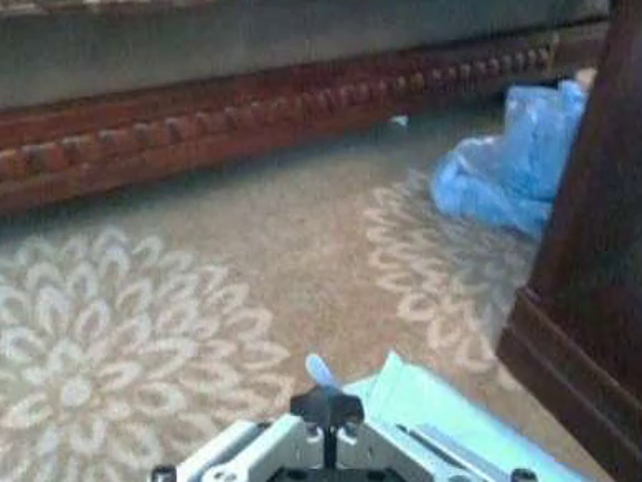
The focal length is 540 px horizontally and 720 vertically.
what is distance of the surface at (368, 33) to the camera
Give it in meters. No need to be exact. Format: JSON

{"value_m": 0.81}

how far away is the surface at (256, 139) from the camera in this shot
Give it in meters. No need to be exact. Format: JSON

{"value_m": 0.73}

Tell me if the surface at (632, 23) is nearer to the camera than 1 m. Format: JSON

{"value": true}

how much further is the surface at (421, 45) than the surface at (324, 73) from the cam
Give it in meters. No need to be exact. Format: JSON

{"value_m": 0.12}

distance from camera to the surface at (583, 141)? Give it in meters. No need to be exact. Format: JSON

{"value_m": 0.55}

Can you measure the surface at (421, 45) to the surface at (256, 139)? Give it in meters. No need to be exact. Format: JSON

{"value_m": 0.34}

